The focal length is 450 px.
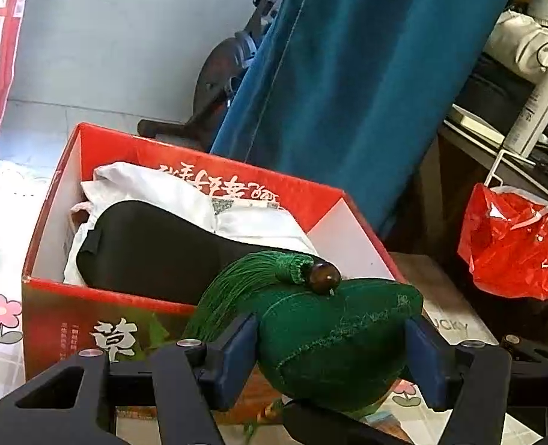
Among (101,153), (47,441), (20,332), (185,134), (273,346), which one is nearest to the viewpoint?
(47,441)

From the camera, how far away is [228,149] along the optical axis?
2.015ft

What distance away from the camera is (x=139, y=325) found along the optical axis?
10.08 inches

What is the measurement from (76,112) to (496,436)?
2.134m

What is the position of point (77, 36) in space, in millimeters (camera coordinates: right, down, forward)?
(-899, -810, 1746)

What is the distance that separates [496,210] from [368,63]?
0.248 meters

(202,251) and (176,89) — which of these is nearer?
(202,251)

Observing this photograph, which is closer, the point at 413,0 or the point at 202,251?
the point at 202,251

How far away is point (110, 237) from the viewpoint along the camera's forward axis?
0.970ft

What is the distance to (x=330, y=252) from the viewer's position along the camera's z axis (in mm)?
483

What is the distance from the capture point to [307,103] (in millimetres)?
584

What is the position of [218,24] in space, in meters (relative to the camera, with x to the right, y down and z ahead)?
(-0.281, -0.923, 1.964)

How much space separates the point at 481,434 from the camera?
61 mm

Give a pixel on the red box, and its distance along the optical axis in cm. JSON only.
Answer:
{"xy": [63, 298], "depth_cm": 23.3}

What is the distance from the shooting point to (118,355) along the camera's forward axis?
0.876 ft

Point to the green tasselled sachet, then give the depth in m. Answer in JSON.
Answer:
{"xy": [340, 340], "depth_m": 0.131}

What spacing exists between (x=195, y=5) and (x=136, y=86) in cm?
46.7

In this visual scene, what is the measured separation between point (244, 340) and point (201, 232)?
0.239m

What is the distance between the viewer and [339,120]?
596mm
